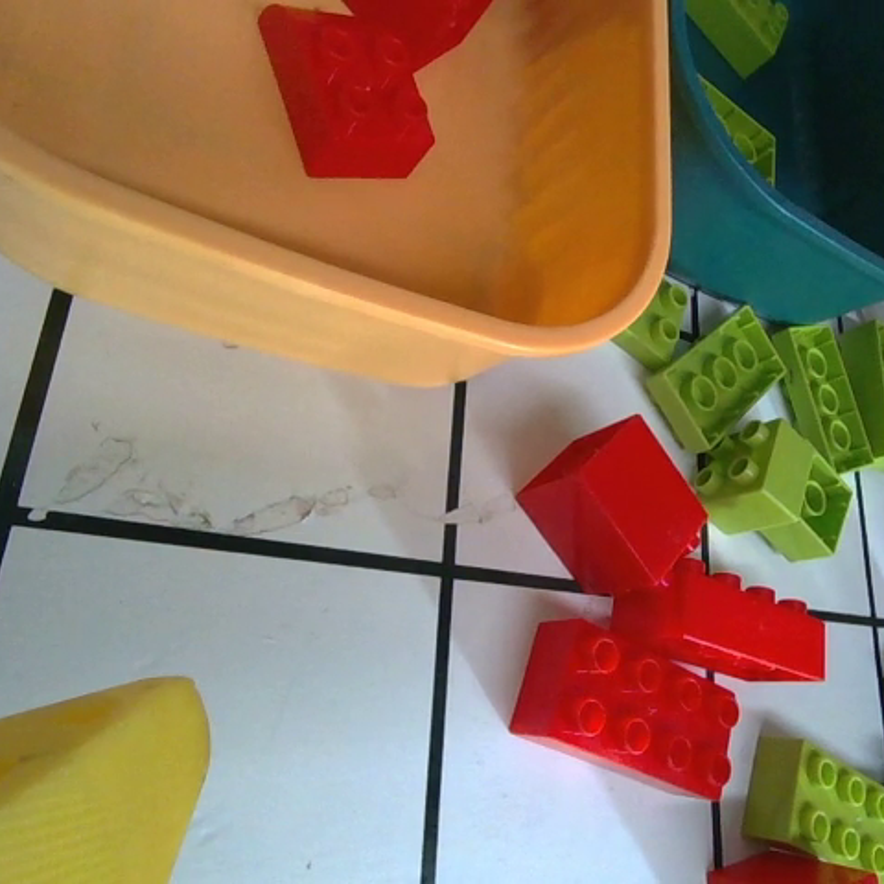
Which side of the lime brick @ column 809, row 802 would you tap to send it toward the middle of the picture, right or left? right
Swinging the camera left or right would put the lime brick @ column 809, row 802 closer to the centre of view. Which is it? right
